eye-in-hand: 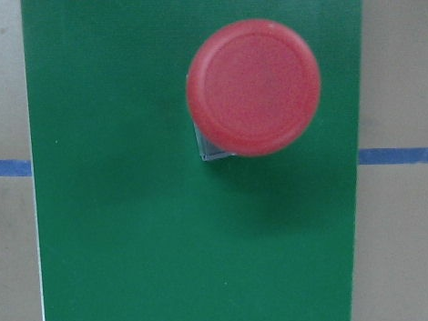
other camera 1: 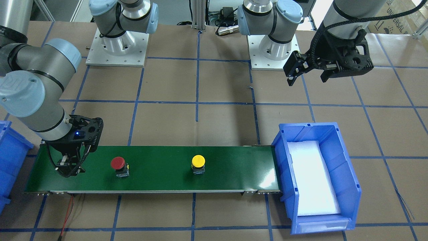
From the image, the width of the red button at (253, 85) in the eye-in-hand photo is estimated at 4.1 centimetres.
